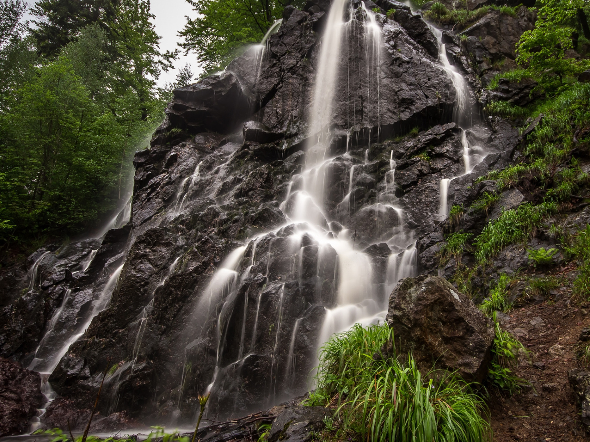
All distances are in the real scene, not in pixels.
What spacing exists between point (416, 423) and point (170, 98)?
87.6 feet

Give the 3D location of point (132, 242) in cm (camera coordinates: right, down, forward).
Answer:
(-674, 89, 1284)

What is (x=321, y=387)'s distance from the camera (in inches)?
177

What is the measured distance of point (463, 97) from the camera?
43.0 feet

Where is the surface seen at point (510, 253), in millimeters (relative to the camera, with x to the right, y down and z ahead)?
(4448, 667, 6785)

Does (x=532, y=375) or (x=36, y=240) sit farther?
(x=36, y=240)

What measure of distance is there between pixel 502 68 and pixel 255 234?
1356 centimetres

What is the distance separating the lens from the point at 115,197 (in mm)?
17995

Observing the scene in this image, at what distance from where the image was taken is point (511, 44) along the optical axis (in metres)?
15.5

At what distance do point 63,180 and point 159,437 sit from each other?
16577 millimetres

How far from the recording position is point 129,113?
67.2 feet

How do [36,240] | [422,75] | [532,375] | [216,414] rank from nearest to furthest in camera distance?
1. [532,375]
2. [216,414]
3. [422,75]
4. [36,240]

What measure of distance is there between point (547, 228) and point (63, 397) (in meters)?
11.9

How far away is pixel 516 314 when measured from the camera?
5.36 m

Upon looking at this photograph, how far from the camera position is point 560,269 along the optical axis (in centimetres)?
582

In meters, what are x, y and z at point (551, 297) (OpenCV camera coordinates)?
(4.15, 1.24, 5.34)

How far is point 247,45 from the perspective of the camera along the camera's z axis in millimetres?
18819

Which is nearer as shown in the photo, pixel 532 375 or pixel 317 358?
pixel 532 375

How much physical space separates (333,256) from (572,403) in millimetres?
5614

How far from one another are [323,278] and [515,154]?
22.6 ft

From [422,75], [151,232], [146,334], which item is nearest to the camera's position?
[146,334]

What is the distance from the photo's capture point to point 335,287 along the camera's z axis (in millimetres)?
8042

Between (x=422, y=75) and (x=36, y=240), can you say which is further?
(x=36, y=240)
